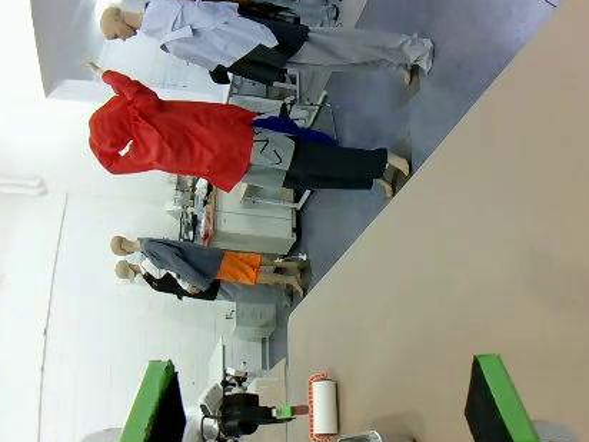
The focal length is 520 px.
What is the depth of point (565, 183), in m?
0.449
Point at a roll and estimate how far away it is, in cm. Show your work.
Pixel: (323, 388)
Opposite edges: (323, 379), (325, 435)
Size in the image = sqrt((325 - 323)^2 + (435 - 379)^2) = 56 px
True size: about 10.6 cm
Distance from the camera = focal length * true size / size in the image = 520 * 10.6 / 56 = 98.4 cm
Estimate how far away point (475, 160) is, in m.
0.601
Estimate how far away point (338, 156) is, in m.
2.630
